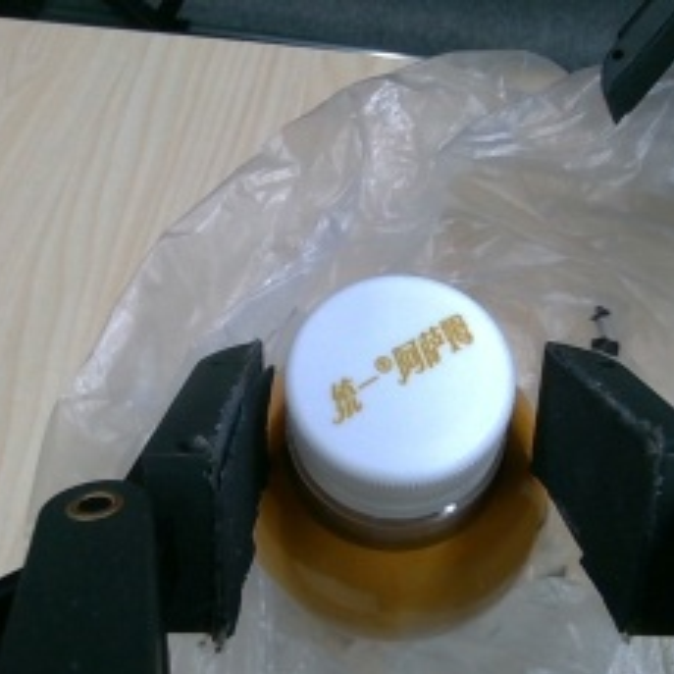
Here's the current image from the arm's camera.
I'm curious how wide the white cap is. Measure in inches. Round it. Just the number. 1
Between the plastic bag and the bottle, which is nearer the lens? bottle
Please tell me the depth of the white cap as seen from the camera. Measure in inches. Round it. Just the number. 3
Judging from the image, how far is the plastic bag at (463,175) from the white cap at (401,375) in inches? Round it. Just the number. 8
